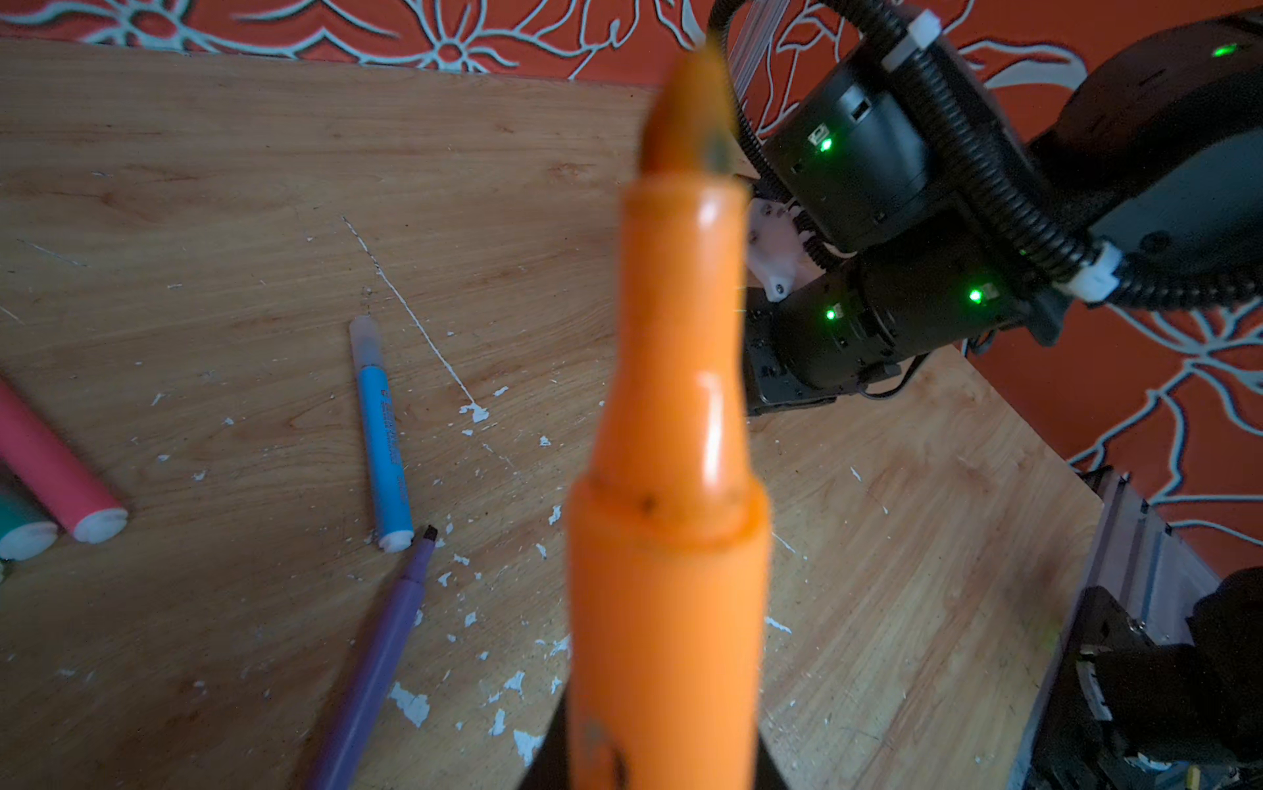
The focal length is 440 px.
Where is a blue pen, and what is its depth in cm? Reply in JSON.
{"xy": [392, 508], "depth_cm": 22.0}
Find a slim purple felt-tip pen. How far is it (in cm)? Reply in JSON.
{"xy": [357, 714], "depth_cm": 17.9}
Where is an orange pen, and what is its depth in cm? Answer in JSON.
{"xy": [691, 731], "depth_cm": 5.6}
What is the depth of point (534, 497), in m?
0.262
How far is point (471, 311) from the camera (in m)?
0.316
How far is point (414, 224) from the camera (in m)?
0.339
